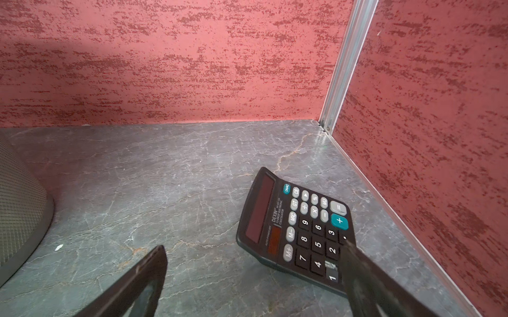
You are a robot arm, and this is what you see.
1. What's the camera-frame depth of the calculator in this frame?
I'd estimate 226mm.
